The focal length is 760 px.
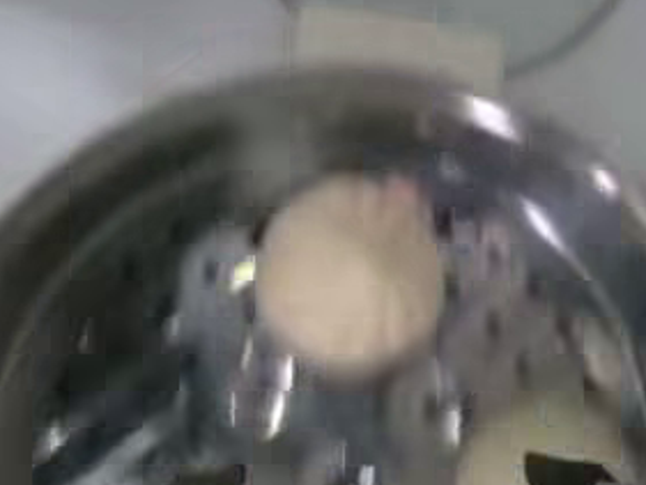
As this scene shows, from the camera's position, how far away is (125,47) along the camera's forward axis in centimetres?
41.9

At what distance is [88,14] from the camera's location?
1.384ft

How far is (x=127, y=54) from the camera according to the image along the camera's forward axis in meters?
0.419

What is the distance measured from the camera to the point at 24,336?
0.257 m

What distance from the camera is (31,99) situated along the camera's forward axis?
41.1 centimetres

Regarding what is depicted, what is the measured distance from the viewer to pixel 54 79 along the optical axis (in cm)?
41.4

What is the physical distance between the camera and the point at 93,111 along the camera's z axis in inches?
16.18

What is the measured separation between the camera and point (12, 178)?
402mm
